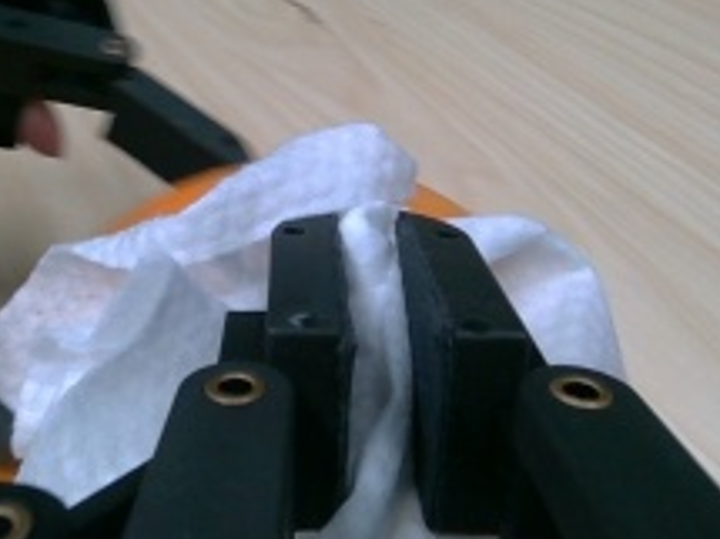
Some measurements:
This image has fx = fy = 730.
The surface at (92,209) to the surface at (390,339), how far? About 21.4cm
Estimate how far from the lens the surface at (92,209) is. About 27.3cm
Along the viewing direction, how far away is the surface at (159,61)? About 33.8cm
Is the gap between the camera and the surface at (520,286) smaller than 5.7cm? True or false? False
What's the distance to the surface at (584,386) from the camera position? About 7.1cm
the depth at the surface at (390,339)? About 9.1cm
